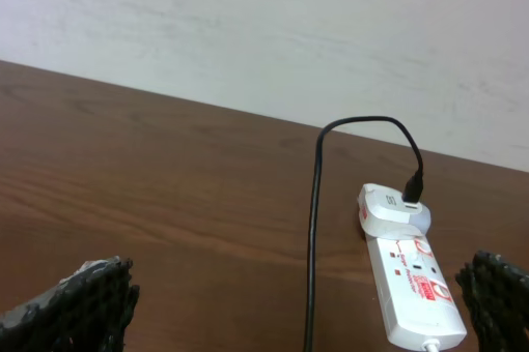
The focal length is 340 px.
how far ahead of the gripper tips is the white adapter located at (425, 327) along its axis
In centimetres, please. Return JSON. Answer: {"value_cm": 11.6}
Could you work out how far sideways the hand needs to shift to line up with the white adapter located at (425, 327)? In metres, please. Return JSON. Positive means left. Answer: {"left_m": -0.107}
